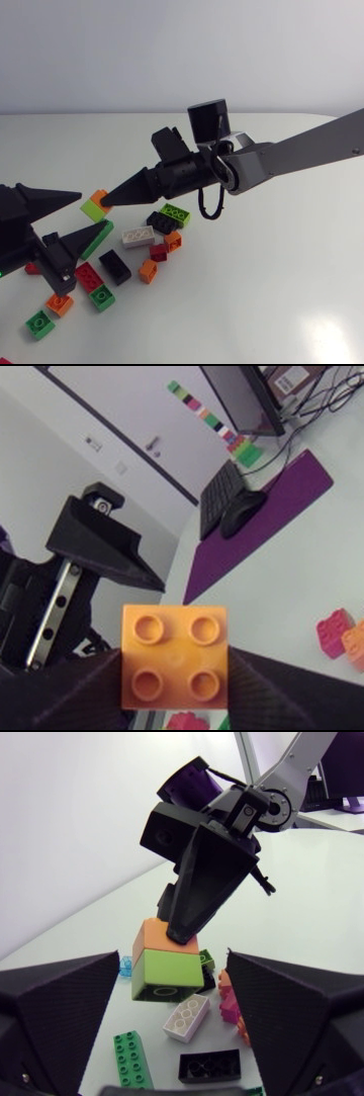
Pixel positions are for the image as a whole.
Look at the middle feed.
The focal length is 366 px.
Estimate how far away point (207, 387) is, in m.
2.306
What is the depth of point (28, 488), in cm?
197.1
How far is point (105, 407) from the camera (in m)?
2.475
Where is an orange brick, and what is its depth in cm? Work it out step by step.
Pixel: (173, 658)
Endpoints: (174, 605), (174, 710)
Size in the image = 710 - 605 = 105 px
True size ~ 3.2 cm
Depth = focal length * true size / size in the image = 366 * 3.2 / 105 = 11.2 cm
